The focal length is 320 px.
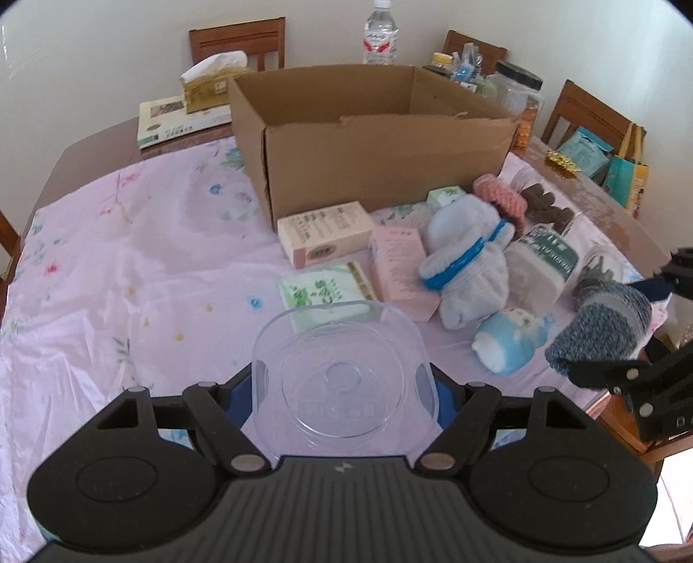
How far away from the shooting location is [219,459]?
0.059 meters

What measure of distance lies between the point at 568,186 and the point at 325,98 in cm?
42.2

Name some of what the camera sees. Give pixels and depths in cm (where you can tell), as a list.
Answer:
- water bottle [380, 37]
- pink tablecloth [129, 269]: 25.3 cm
- clear plastic container [341, 368]
- tissue box [208, 85]: 42.7 cm
- open cardboard box [381, 143]: 25.4 cm
- sock [599, 331]: 14.3 cm

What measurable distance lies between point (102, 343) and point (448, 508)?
263 millimetres

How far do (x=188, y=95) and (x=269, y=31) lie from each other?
0.887 meters

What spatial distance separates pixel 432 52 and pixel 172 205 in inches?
65.78

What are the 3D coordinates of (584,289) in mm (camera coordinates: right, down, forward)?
(224, -2, 239)

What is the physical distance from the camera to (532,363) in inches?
8.81

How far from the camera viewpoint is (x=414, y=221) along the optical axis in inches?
12.62

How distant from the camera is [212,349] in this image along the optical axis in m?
0.216

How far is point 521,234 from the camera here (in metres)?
0.296

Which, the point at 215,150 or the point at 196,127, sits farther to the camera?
the point at 196,127

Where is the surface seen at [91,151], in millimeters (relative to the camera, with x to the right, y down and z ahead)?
(-472, -263, 426)

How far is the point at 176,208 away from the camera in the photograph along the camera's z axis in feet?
1.023

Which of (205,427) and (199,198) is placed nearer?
(205,427)

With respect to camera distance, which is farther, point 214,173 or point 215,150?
point 215,150

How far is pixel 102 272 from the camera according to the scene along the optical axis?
0.248 m

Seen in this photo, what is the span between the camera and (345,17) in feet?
3.410
